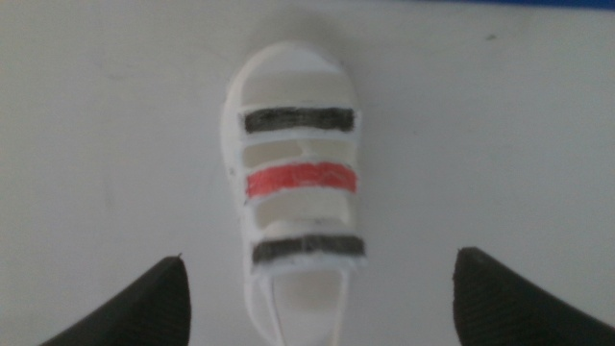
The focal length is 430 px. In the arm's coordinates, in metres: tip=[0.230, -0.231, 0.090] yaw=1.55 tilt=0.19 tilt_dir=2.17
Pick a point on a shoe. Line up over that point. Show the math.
Shoe: at (299, 192)
Where the gripper would land: (308, 236)
Error right in the image ≈ -0.002 m
Error up in the image ≈ 0.014 m
Image right, in the arm's axes = (cos(yaw), sin(yaw)) = (cos(1.55), sin(1.55)) = (0.021, 1.000)
Image up, in the arm's axes = (-sin(yaw), cos(yaw)) = (-1.000, 0.021)
Move = error right × image right + error up × image up = -0.002 × (0.021, 1.000) + 0.014 × (-1.000, 0.021) = (-0.014, -0.002) m
Target = tip + move = (0.230, -0.231) + (-0.014, -0.002) = (0.216, -0.233) m
Distance to move = √((-0.014)² + (-0.002)²) = 0.014 m
Lined up already (within 0.02 m)? 0.014 < 0.02, so yes
